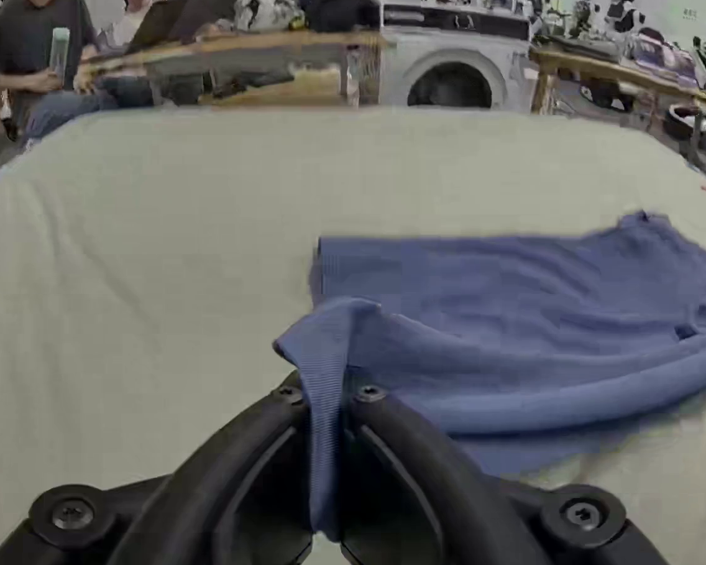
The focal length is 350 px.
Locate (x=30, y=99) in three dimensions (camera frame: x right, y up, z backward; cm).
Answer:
(-126.7, 65.4, -85.1)

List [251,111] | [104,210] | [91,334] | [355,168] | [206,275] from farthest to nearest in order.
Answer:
[251,111], [355,168], [104,210], [206,275], [91,334]

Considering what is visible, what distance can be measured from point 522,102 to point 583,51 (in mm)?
380

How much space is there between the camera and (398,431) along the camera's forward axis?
0.087m

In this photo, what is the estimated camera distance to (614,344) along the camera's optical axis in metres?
0.327

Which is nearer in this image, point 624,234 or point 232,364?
point 232,364

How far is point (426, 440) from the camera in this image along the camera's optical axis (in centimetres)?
8.3

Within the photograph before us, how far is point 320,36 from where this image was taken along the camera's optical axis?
35.98 inches

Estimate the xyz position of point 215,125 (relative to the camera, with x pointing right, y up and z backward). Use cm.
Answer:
(-33.8, 37.9, -76.2)

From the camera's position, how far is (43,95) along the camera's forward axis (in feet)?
2.864

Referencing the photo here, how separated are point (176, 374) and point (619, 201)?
0.770 meters

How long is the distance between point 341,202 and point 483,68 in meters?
1.017

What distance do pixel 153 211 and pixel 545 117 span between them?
109.5 centimetres

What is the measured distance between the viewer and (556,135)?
79.5cm

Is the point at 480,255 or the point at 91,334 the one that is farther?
the point at 480,255

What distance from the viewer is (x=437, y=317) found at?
1.161 ft

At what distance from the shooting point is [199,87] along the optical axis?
1343 millimetres

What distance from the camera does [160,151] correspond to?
0.634 m

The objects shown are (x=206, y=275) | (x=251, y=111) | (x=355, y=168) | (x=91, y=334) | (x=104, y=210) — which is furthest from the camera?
(x=251, y=111)

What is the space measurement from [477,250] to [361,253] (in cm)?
14.2

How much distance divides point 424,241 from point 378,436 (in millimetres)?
357

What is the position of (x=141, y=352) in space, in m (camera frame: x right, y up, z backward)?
(-0.205, -0.077, -0.307)

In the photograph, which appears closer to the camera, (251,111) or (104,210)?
(104,210)
